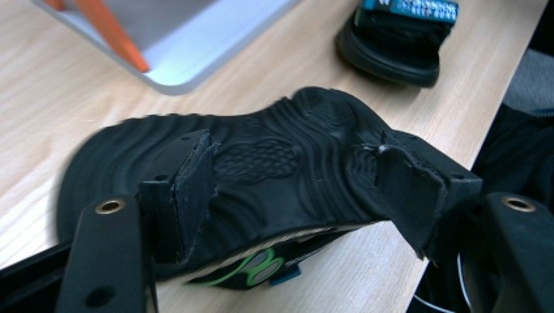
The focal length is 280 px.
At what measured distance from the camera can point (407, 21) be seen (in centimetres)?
21.3

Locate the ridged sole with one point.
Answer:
(314, 111)

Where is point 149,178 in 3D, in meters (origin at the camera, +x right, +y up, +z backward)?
(-0.033, -0.005, -0.073)

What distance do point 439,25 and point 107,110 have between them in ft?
0.848

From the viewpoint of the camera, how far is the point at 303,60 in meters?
0.256

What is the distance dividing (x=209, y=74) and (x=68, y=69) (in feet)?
0.379

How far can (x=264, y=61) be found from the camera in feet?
0.825

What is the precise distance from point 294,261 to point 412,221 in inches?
3.64

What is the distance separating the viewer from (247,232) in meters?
0.106

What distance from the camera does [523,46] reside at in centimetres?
29.0

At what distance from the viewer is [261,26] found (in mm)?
263

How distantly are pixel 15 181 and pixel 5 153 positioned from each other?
1.00 inches

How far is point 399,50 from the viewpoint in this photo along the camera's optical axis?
0.224 meters

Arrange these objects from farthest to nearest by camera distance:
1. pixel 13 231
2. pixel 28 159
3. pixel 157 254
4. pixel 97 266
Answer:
1. pixel 28 159
2. pixel 13 231
3. pixel 157 254
4. pixel 97 266

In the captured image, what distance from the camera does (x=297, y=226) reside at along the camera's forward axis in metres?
0.124

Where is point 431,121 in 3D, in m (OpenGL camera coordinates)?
(0.129, 0.029, -0.236)

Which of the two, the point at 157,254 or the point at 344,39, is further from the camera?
the point at 344,39

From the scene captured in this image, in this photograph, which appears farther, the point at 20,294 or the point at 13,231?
the point at 13,231
